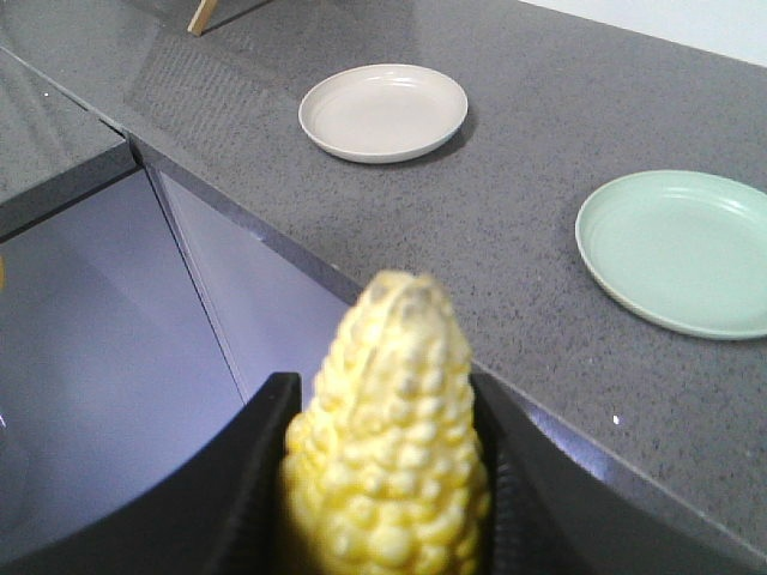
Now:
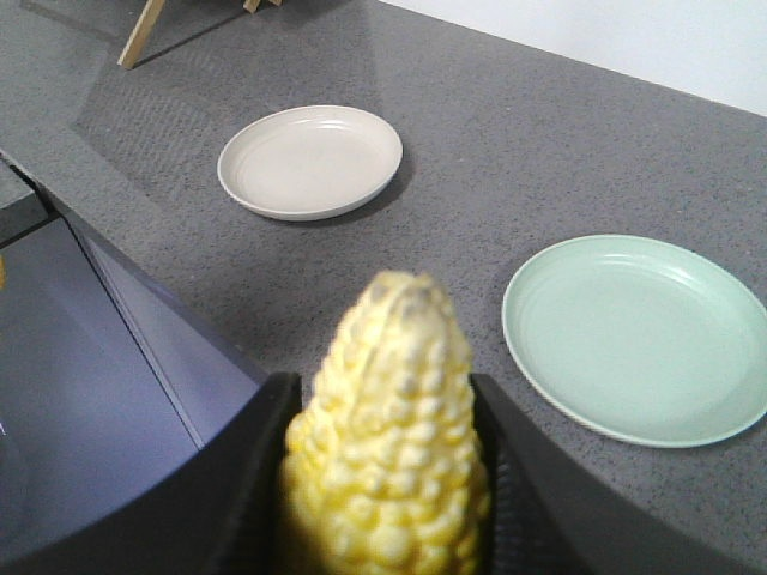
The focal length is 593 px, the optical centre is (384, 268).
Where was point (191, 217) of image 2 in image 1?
[275, 161]
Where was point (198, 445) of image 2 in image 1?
[246, 398]
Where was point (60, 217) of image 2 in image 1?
[143, 168]
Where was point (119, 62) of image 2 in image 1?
[189, 30]
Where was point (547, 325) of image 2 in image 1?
[614, 246]
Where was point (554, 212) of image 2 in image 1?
[611, 156]
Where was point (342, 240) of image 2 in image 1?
[417, 180]
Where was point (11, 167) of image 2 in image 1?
[100, 120]
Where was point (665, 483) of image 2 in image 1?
[729, 369]
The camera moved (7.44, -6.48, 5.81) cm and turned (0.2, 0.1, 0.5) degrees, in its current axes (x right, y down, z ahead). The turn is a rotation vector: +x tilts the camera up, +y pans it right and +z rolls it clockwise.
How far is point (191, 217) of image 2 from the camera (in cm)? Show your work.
Same point in image 1: (275, 161)
Lens distortion: small
Corrected for the turn = (275, 161) rotated by (-0.2, -0.1, -0.5) degrees = (273, 164)
Shift in x = 273 - 191 = 82 px
Pixels from centre = 273 - 384 = -111 px
Depth = (focal length * move right - pixels from centre * move ahead) / shift = (593 * 7.44 - (-111) * 5.81) / 82 = (4411.92 - (-644.91)) / 82 = 5056.83 / 82 = 61.7 cm
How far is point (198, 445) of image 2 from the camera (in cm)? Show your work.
Same point in image 1: (246, 398)
Lens distortion: small
Corrected for the turn = (246, 398) rotated by (-0.2, -0.1, -0.5) degrees = (246, 401)
Shift in x = 246 - 198 = 48 px
Pixels from centre = 246 - 384 = -138 px
Depth = (focal length * move right - pixels from centre * move ahead) / shift = (593 * 7.44 - (-138) * 5.81) / 48 = (4411.92 - (-801.78)) / 48 = 5213.7 / 48 = 108.6 cm
